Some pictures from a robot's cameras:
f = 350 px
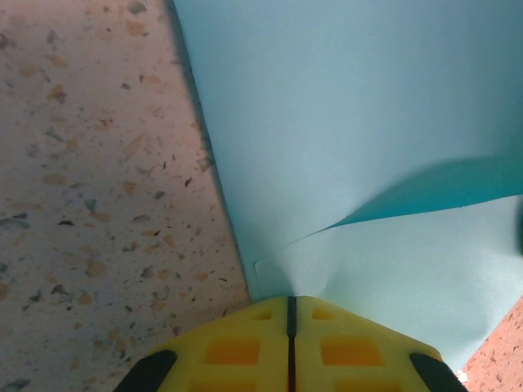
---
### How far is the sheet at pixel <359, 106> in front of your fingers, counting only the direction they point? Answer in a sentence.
Along the tool axis, the sheet at pixel <359, 106> sits beyond the tool tip by 1.9 cm.

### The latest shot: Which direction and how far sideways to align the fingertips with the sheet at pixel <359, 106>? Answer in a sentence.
Taken left-right from the claw, the sheet at pixel <359, 106> is located 1.6 cm to the right.

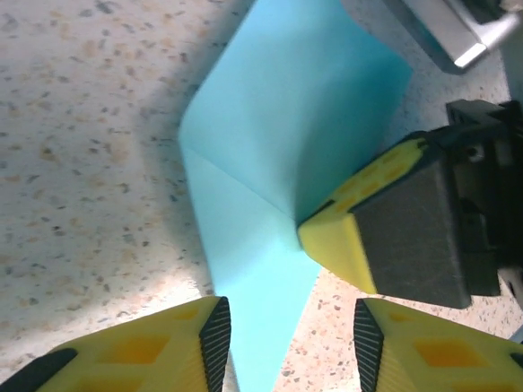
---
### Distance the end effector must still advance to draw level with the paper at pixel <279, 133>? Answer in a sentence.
In the gripper's forward direction, the gap from the tips to the paper at pixel <279, 133> measures 8.0 cm.

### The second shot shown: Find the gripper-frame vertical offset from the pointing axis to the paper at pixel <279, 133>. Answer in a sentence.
The gripper's vertical error to the paper at pixel <279, 133>, expressed in its own frame, is 2.4 cm up.

